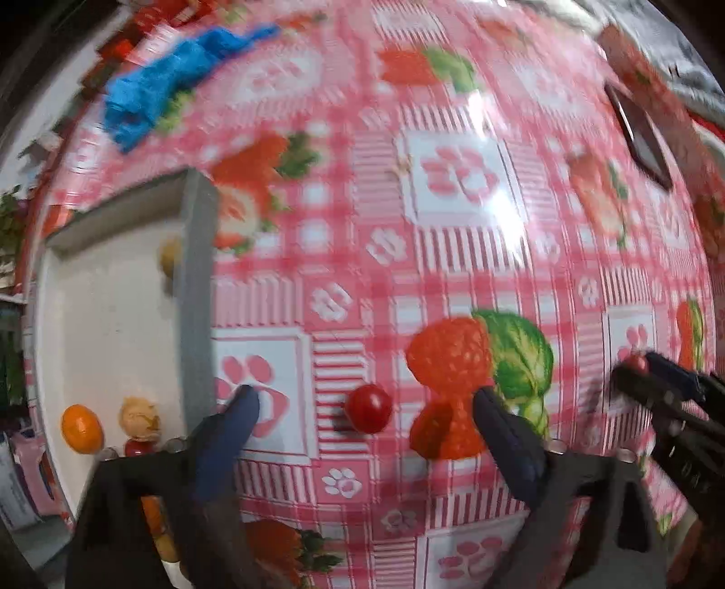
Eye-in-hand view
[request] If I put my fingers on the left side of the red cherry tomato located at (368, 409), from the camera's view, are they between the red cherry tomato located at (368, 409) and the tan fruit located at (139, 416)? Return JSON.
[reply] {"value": "yes"}
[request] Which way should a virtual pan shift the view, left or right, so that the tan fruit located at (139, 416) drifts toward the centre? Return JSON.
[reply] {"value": "left"}
